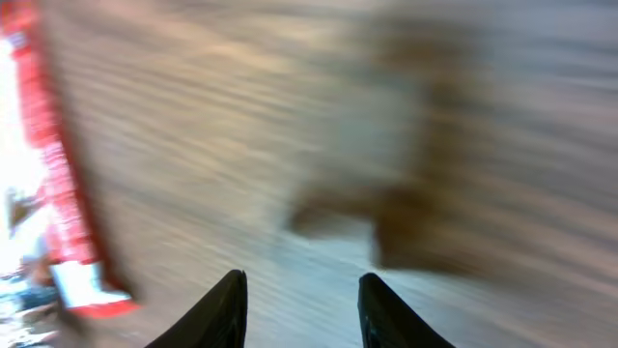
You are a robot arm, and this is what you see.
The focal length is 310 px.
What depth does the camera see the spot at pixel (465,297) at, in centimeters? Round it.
10 cm.
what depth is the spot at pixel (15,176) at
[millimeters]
149 mm.
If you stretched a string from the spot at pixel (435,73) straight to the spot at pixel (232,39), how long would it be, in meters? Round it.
0.06 m.
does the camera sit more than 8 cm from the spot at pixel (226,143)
Yes.
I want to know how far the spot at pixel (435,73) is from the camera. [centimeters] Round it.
8 cm.
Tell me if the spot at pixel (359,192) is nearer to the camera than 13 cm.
Yes.
